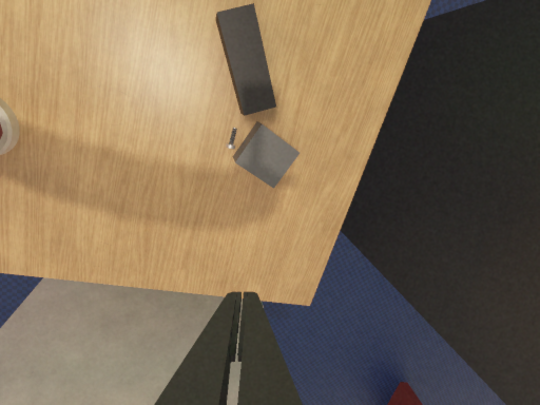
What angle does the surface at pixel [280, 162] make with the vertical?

Roughly 90 degrees.

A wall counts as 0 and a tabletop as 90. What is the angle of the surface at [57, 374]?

Roughly 0 degrees.

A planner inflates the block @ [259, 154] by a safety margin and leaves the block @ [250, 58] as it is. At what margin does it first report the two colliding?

Roughly 18 mm.

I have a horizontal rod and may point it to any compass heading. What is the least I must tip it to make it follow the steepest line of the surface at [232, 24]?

Roughly 0 degrees.

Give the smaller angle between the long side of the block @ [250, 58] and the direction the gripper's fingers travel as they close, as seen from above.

Roughly 76 degrees.

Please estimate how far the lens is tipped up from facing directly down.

Roughly 24 degrees.

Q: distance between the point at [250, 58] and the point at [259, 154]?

Roughly 128 mm.

